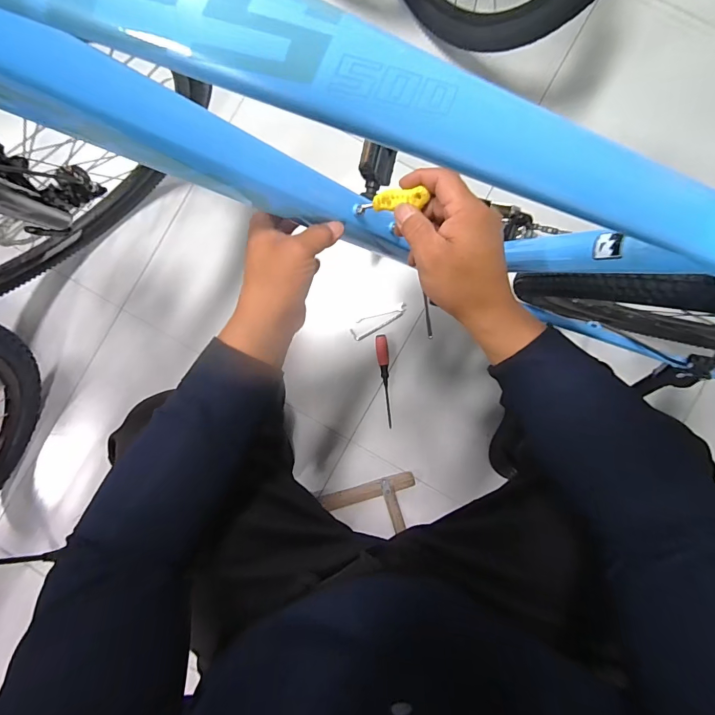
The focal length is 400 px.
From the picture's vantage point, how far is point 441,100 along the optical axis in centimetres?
15.1

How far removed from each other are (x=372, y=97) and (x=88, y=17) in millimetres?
91

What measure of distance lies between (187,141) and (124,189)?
2.402 feet

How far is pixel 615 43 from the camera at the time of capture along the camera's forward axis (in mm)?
863

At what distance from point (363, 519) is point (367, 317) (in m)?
0.461

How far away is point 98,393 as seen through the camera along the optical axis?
0.930m

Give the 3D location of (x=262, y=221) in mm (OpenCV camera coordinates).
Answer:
(-93, -132, 383)

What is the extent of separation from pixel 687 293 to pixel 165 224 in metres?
0.939

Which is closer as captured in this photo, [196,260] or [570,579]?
[570,579]

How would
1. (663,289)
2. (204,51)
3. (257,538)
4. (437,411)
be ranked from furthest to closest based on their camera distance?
(437,411)
(257,538)
(663,289)
(204,51)

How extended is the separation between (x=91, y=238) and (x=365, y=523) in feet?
2.937

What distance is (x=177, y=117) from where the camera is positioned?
244 millimetres

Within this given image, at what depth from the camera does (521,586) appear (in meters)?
0.423

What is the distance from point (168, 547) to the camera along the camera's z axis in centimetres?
31.1

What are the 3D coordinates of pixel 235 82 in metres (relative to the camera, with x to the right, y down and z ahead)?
(-0.042, -0.094, 0.134)

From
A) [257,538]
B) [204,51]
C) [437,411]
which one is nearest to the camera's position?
[204,51]

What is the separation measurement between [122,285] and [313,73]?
3.033 ft

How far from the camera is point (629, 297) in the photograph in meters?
0.387

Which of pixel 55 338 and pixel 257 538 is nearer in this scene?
pixel 257 538

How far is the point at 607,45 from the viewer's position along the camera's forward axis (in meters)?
0.866

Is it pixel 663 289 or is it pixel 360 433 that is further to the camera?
pixel 360 433

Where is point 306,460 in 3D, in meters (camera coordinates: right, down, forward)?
(-0.112, 0.227, 0.884)

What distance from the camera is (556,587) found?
1.314ft
